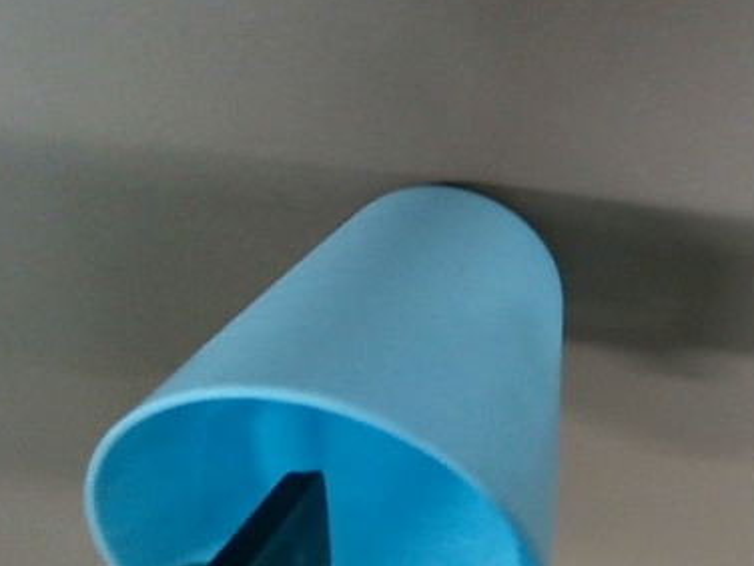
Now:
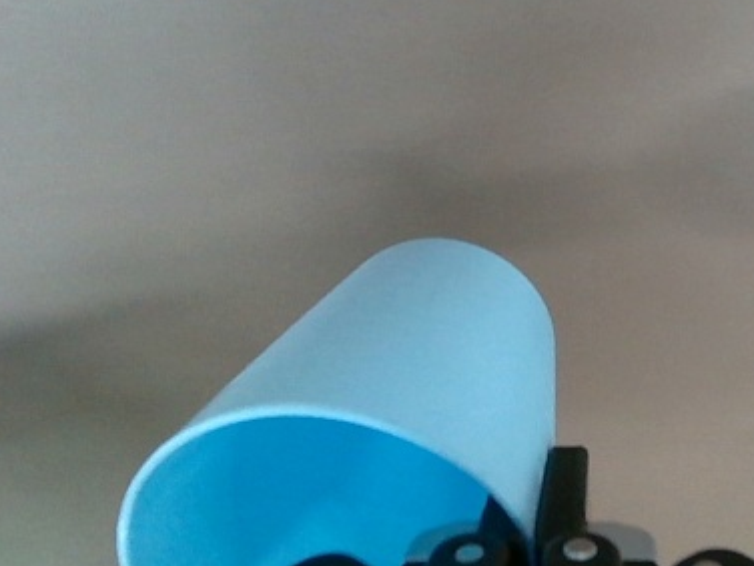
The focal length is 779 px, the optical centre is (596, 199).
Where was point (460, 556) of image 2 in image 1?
on the gripper
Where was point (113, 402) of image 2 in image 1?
out of view
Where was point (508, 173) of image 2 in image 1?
out of view
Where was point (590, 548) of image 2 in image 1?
on the gripper
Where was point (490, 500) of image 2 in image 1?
on the gripper
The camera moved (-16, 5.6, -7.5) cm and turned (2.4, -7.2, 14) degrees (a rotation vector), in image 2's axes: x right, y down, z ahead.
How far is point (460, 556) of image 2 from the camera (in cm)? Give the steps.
In image 1: it moves with the camera, so can't triangulate
Estimated depth: about 11.5 cm
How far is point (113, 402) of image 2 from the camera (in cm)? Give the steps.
In image 1: out of view, so can't triangulate
Estimated depth: about 38.6 cm
